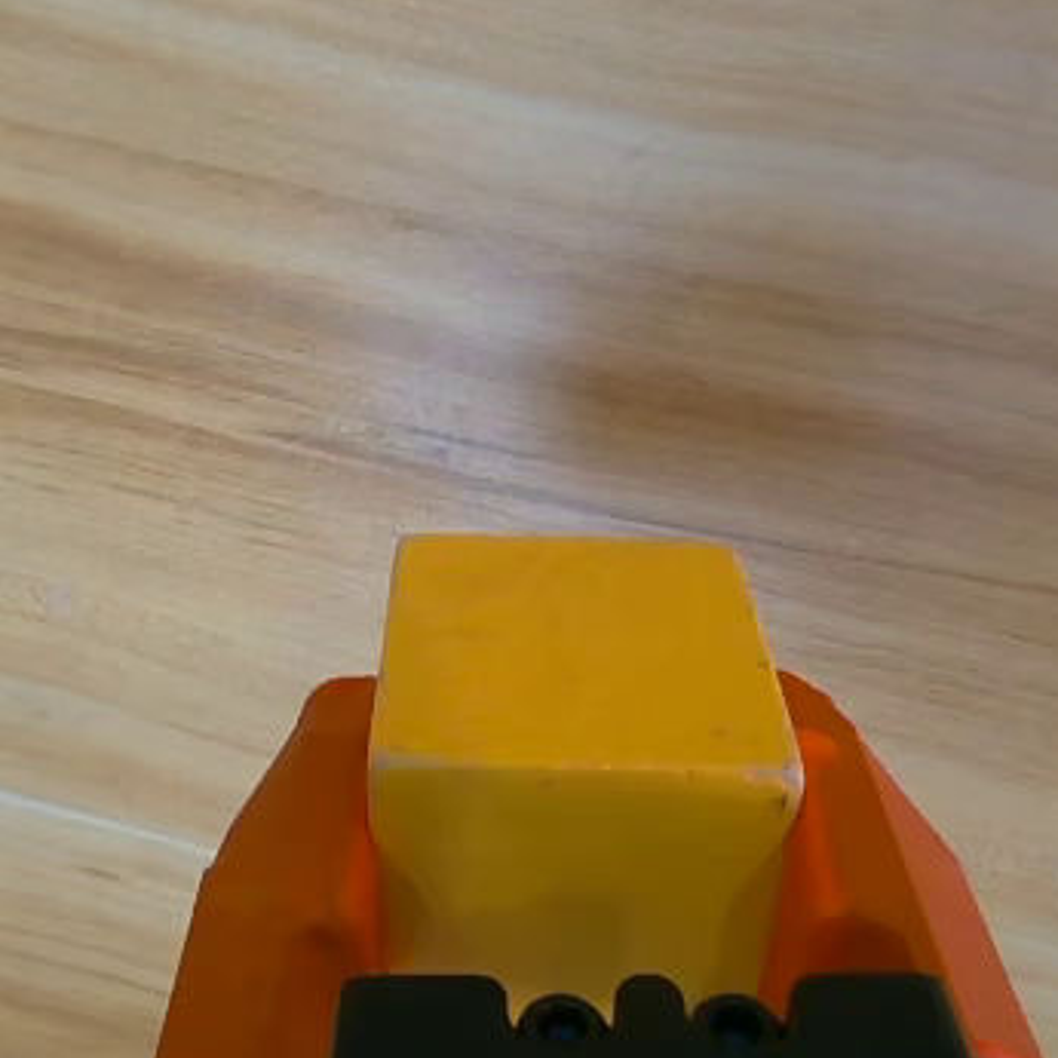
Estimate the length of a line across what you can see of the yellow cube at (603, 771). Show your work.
Physical span: about 4.1 cm
Edges: (372, 771), (801, 771)
Span in pixels = 801 - 372 = 429 px
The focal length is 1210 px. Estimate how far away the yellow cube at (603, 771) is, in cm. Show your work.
Distance from the camera = focal length * physical span / span in pixels = 1210 * 4.1 / 429 = 11.6 cm
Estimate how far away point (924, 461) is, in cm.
20.4
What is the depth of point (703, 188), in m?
0.19
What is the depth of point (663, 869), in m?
0.12
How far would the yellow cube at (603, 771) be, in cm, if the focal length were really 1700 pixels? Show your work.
Distance from the camera = focal length * physical span / span in pixels = 1700 * 4.1 / 429 = 16.2 cm
